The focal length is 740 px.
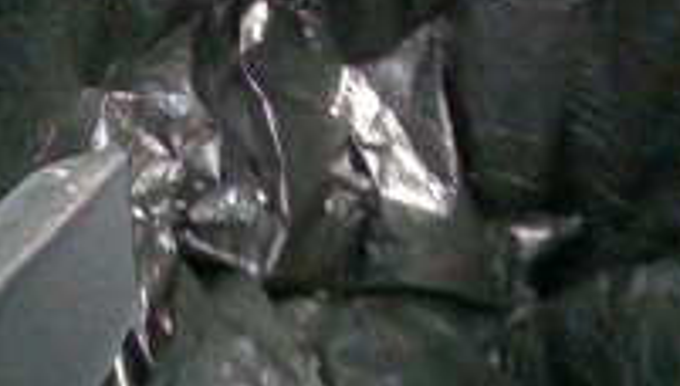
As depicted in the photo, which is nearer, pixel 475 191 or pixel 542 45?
pixel 542 45

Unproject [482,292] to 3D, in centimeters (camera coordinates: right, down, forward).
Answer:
(4.1, 2.9, 21.5)

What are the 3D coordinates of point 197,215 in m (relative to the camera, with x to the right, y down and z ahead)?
(-0.038, 0.006, 0.198)

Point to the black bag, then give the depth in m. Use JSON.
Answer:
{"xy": [319, 164], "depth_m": 0.201}

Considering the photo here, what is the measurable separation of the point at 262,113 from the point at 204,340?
0.060 meters

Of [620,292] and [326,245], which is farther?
[326,245]

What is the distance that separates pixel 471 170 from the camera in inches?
8.04

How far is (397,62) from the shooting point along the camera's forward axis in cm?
20.4

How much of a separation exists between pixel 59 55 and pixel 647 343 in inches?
6.13

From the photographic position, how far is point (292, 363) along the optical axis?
0.527 feet

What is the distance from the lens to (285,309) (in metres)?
0.190

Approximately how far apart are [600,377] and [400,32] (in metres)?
0.100

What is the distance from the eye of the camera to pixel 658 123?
165 millimetres

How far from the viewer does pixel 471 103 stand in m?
0.190

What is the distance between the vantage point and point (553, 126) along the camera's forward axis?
18.5 centimetres

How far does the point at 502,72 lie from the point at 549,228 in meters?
0.058

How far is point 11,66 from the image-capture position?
178 mm
